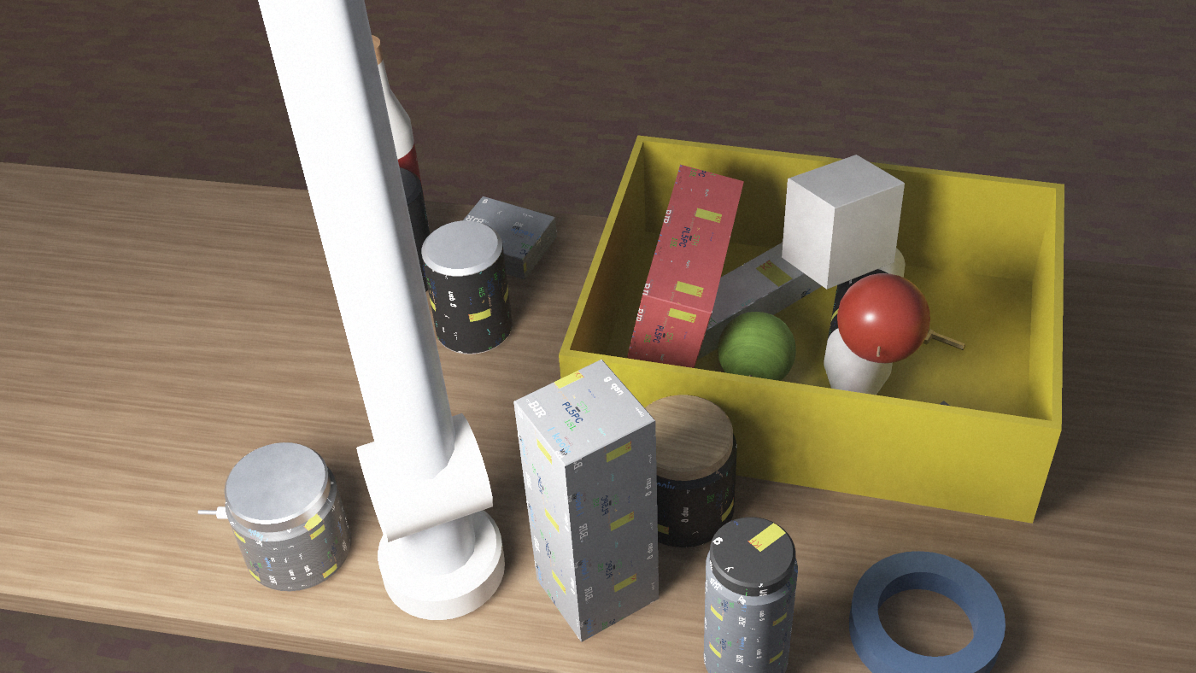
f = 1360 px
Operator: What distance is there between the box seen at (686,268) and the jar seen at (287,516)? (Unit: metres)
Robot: 0.39m
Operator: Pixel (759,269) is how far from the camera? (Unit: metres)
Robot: 1.31m
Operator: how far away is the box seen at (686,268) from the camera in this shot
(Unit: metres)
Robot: 1.17m
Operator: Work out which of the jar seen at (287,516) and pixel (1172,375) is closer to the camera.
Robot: the jar seen at (287,516)
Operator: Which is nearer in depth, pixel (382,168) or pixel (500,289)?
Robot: pixel (382,168)
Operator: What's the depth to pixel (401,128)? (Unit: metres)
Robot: 1.31m
